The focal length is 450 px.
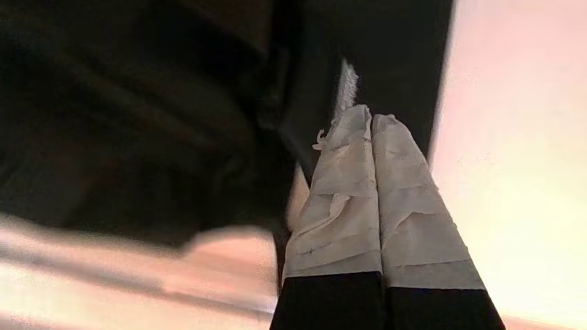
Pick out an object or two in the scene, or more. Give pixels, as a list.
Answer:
- bag (107, 95)

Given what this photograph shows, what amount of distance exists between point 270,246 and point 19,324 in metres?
0.17

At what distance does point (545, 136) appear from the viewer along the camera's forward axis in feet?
1.16

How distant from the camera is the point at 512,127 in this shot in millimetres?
353

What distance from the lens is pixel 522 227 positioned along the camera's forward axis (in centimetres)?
34.3

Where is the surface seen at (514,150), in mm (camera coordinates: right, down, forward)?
(179, -11, 351)

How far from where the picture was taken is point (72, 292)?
0.32m

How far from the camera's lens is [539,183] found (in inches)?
13.75

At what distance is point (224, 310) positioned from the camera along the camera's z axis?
0.32 metres

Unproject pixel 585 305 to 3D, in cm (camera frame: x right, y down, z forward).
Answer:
(23.0, 11.0, 34.1)

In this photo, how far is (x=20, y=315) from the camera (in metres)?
0.31

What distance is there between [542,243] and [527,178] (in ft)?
0.17

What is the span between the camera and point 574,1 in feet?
1.23

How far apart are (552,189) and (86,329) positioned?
0.36 metres

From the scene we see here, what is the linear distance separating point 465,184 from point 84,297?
0.28 meters
